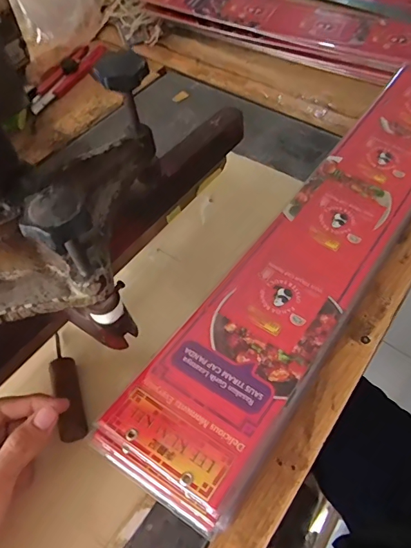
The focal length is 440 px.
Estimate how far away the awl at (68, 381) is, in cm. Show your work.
Edge pixels: (56, 333), (75, 442)
Actual size parallel to the image plane ≈ 9.0 cm
Size in pixels = √((75 - 56)² + (442 - 333)²) = 111 px
Distance = focal length · actual size / size in pixels = 440 · 9.0 / 111 = 35.7 cm
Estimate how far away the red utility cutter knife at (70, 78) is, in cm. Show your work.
Edge pixels: (28, 107), (102, 43)
Actual size parallel to the image plane ≈ 13.3 cm
Size in pixels = √((102 - 28)² + (107 - 43)²) = 98 px
Distance = focal length · actual size / size in pixels = 440 · 13.3 / 98 = 59.7 cm
